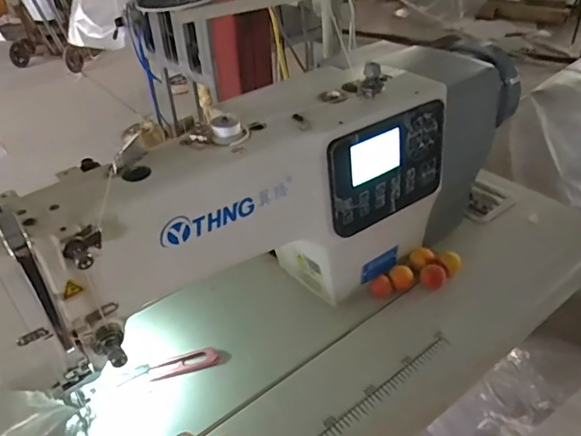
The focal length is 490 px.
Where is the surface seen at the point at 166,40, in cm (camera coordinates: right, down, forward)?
(-46.7, -66.8, 183.0)

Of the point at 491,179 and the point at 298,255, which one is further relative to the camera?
the point at 491,179

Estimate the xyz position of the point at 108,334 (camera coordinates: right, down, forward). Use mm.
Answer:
(-141, 90, 376)

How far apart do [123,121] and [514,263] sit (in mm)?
2135

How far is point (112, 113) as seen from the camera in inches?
97.24

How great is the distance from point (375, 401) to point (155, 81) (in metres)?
1.808

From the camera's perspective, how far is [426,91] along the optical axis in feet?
1.578

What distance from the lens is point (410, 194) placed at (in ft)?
1.681

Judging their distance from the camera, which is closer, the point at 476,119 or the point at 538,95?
the point at 476,119

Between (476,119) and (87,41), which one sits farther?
(87,41)

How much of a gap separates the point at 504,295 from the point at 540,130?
1109mm

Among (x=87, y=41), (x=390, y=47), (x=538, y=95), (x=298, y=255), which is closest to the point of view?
(x=298, y=255)

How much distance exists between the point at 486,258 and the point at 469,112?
0.709 ft

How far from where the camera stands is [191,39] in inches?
64.53

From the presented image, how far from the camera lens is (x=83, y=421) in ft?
1.472

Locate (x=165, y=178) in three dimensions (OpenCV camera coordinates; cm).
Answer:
(-10.4, -3.3, 40.4)

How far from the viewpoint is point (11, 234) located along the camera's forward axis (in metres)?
0.290

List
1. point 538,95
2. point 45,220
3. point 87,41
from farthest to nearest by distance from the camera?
point 87,41, point 538,95, point 45,220

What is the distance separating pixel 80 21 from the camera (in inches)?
93.20

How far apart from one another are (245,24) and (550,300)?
2.580 feet

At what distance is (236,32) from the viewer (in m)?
1.052

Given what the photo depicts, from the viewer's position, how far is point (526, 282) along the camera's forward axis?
2.185 ft

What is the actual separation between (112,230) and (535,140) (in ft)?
5.214
